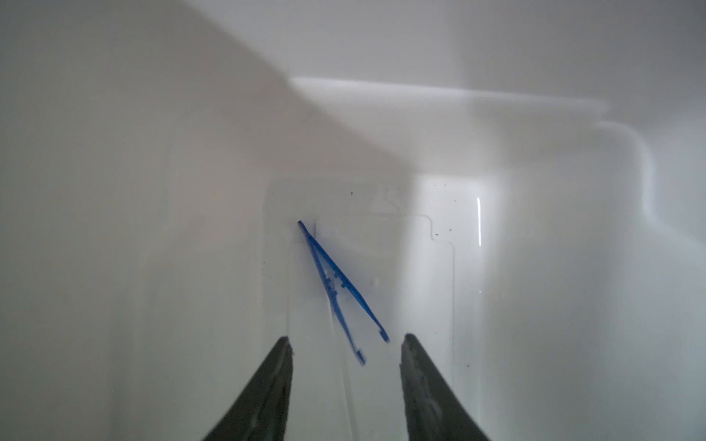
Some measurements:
fingertips—the tweezers distance?
Answer: around 11 cm
